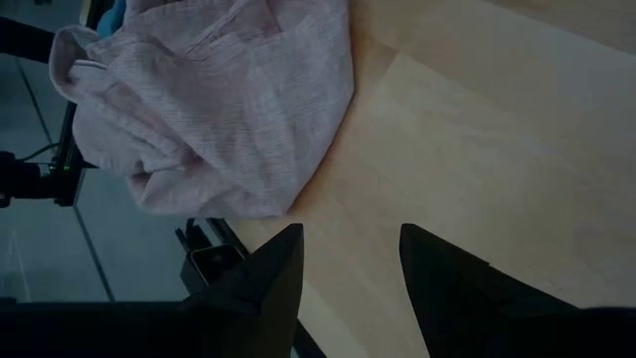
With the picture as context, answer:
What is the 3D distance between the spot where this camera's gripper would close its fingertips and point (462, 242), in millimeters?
103

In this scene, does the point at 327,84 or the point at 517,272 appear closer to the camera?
the point at 517,272

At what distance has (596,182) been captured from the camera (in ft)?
0.48

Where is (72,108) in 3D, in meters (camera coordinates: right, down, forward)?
(-0.428, -0.123, 0.549)

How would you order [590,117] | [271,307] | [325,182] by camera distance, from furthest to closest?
[325,182], [590,117], [271,307]

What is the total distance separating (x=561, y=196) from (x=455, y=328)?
4.93 inches

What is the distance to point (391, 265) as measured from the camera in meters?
0.21

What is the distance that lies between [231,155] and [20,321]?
19.4 centimetres

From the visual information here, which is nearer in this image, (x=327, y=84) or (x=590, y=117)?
(x=590, y=117)

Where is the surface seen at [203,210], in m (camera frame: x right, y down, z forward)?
(-0.101, 0.026, 0.277)

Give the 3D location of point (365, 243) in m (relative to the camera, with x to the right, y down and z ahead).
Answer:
(0.031, 0.043, 0.221)

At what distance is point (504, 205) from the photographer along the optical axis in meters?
0.17

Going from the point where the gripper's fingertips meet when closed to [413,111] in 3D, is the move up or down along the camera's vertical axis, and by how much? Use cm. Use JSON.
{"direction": "up", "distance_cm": 6.1}

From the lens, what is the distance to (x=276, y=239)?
0.295 feet

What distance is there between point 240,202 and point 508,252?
193mm

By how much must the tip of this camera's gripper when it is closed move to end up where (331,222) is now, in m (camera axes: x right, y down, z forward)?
(-0.002, 0.012, 0.130)

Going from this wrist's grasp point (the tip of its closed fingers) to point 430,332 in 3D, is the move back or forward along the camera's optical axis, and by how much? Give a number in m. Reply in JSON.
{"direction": "back", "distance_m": 0.026}

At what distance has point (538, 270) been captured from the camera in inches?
6.33

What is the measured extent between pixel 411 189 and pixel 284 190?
9.1 centimetres

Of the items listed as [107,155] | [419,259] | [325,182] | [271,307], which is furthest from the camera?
[107,155]

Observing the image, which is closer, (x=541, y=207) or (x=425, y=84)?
(x=541, y=207)

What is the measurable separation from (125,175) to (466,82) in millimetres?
318

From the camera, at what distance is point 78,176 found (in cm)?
59.1

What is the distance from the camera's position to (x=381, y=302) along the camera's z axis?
0.21m

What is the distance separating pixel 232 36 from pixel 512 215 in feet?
0.68

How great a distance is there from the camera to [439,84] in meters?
0.19

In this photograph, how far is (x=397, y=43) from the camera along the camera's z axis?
0.687 ft
